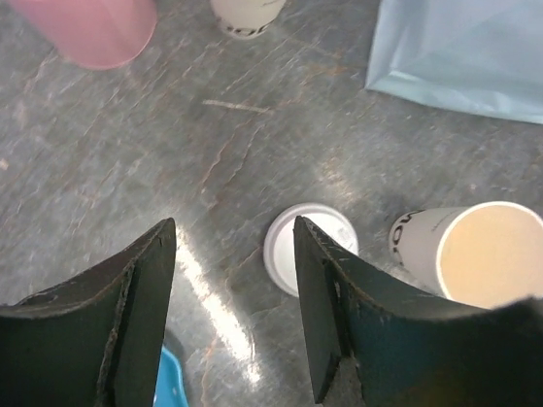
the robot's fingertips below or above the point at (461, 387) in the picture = above
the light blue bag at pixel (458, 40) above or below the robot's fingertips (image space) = above
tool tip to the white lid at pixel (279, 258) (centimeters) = 21
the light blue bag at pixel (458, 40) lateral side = right
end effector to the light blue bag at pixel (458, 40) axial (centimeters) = 15
